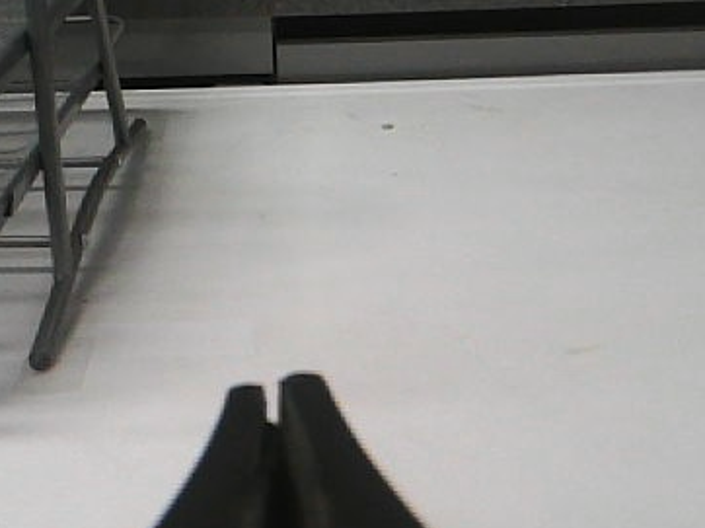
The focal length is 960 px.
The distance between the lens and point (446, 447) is 39.4 centimeters.
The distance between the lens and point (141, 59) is 72.3 centimeters.
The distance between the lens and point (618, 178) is 60.0 centimeters.
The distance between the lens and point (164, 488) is 37.3 centimeters.
